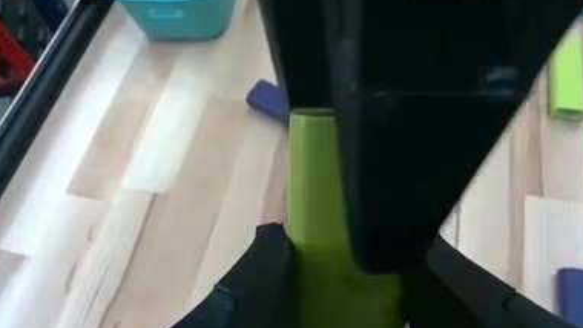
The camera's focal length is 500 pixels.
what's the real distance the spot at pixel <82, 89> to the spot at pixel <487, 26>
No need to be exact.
About 45 centimetres, straight-line.
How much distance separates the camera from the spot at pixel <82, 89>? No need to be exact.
It's 46 centimetres away.
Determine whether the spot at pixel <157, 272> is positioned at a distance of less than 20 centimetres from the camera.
No.
